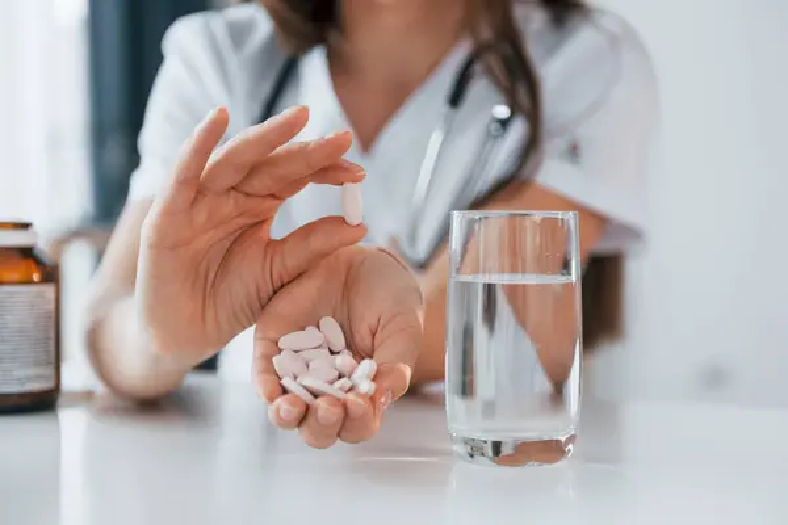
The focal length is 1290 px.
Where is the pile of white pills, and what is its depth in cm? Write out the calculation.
Position in the image: (322, 364)
Edges: (280, 349), (373, 382)
Span in pixels = sqrt((373 - 280)^2 + (382 - 349)^2) = 99 px
Actual span ≈ 5.7 cm
Depth = focal length * actual span / span in pixels = 1290 * 5.7 / 99 = 74.3 cm
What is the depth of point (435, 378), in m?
1.072
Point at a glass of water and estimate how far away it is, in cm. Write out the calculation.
Position in the image: (512, 335)
Edges: (512, 463), (515, 211)
Span in pixels = sqrt((515 - 512)^2 + (463 - 211)^2) = 252 px
Actual span ≈ 14.2 cm
Depth = focal length * actual span / span in pixels = 1290 * 14.2 / 252 = 72.7 cm
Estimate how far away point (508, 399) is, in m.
0.721
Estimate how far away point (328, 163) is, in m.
0.742
